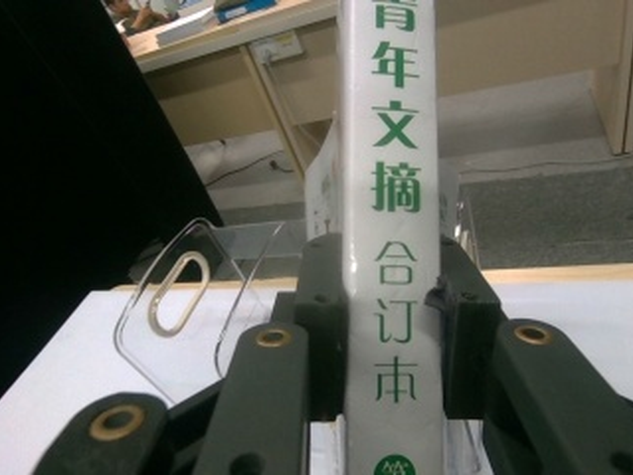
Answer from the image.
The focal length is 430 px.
For the surface at 91,274 and the surface at 491,337, which is farther from the camera? Tell me briefly. Answer: The surface at 91,274 is more distant.
Tell me the distance from the viewpoint to the surface at 382,72. A rough figure will do. Tell me briefly. Answer: Looks like 0.1 m.
Quick one: depth of the surface at 586,285? A rough figure will do. Tell me briefly. Answer: The camera is 0.4 m from the surface at 586,285.
How far does the surface at 234,97 lie from the point of view of this shot? A rough figure will do. Tell me briefly. Answer: I'd estimate 1.7 m.
please estimate depth for the surface at 277,165
A rough figure will do. Tell me briefly. Answer: 2.2 m or so.
Tell me how far it is between the surface at 28,194 and the surface at 491,337. A rough figure will do. Tell me briefly. Answer: That's roughly 1.6 m.
What is the distance between the surface at 382,72 and the surface at 277,165, measured point to point? A rough figure will do. Tell me briefly. Answer: Somewhere around 2.2 m.
Tell me the distance from the viewpoint to the surface at 28,194. A rough figure will do. Tell me briefly. Answer: Somewhere near 1.3 m.
